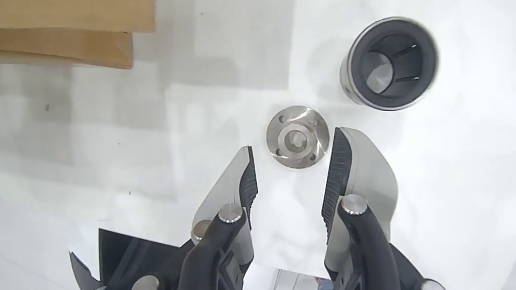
<question>If the small metal cylinder @ [389, 68] were pushed sideways toward the image's middle, would it go right or left?</question>
<answer>left</answer>
<question>If each half of the frame held a separate inventory, which half's inventory, right or left, would contain the small metal cylinder @ [389, 68]?</question>
<answer>right</answer>
